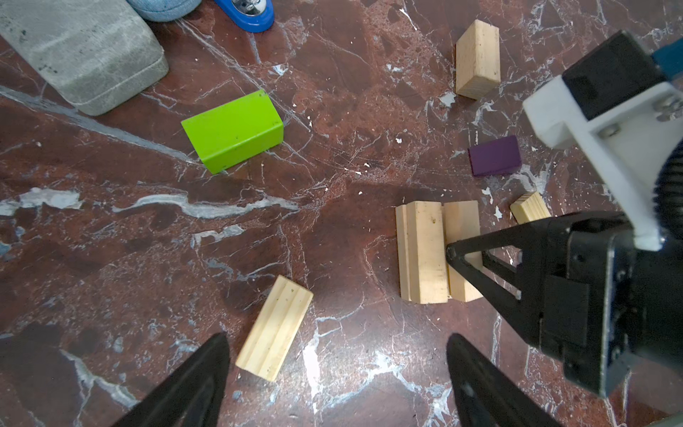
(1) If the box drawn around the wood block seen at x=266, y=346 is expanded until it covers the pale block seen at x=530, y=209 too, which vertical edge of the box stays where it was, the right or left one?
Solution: Left.
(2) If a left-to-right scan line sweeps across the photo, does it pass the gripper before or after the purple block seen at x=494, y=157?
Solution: Before.
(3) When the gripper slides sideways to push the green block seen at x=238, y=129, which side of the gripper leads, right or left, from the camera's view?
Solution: Left.
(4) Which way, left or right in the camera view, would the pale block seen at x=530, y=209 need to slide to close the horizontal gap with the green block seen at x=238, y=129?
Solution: Left.
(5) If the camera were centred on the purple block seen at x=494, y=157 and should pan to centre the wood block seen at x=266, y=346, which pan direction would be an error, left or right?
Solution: Right.
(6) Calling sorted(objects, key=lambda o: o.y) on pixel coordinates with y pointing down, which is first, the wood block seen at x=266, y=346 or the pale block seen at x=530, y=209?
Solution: The pale block.
